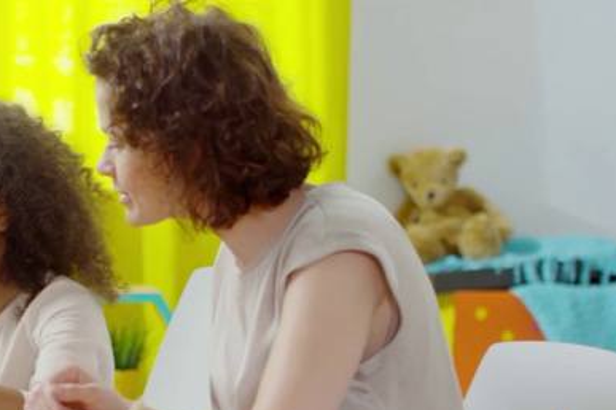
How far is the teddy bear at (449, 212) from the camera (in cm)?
336.9
